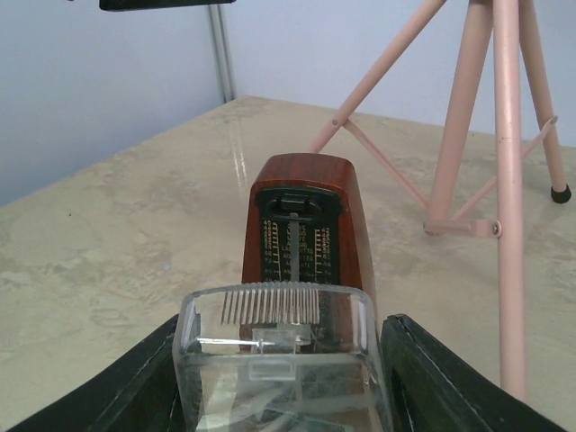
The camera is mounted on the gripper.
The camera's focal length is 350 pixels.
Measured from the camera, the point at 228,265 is 38.5 cm away.
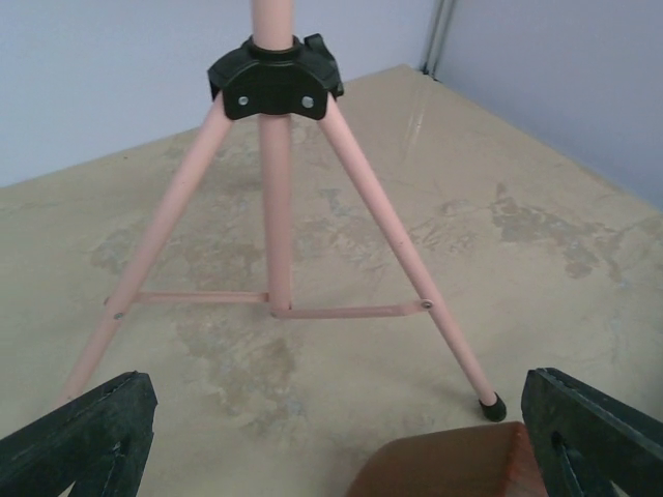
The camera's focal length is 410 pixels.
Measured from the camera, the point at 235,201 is 50.9 cm away.
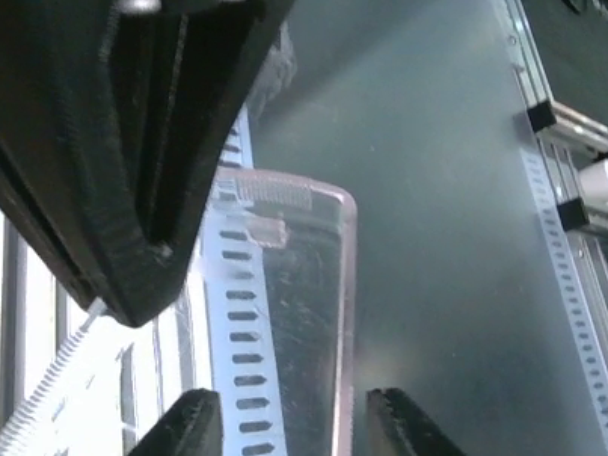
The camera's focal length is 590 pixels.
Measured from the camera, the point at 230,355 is 29.7 cm away.
